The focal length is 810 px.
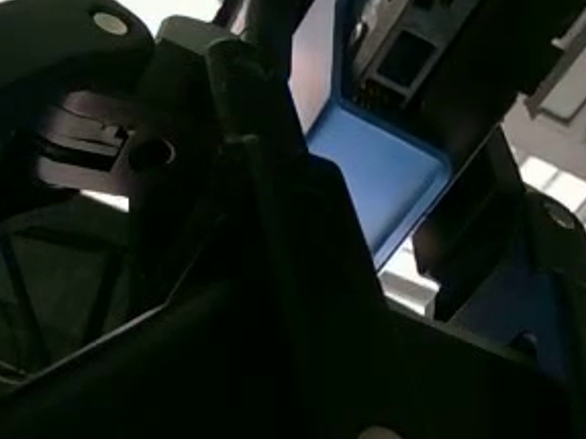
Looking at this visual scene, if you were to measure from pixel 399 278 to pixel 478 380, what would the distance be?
0.259 m

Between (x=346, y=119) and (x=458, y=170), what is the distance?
1.9cm

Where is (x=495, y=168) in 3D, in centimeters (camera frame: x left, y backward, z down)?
(-3.2, -12.9, -0.8)

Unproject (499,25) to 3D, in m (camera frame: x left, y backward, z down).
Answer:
(-0.029, -0.111, -0.027)

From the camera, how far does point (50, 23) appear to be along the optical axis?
0.321 feet

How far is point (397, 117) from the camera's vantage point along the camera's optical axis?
0.119 metres

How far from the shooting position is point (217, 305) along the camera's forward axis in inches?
3.27

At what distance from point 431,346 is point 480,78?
1.78 inches

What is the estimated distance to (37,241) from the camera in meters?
1.350

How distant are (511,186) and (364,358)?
0.199ft

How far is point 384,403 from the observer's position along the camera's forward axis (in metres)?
0.070

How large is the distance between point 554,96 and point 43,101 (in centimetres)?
21.9

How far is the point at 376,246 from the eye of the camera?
0.413 feet

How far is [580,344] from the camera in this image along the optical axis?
91mm

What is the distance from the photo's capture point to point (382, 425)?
0.225 feet

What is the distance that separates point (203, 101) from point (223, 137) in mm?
11

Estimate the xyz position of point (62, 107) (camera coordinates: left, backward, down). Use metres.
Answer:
(0.028, -0.098, -0.014)

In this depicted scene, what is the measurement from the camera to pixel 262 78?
11.2 cm
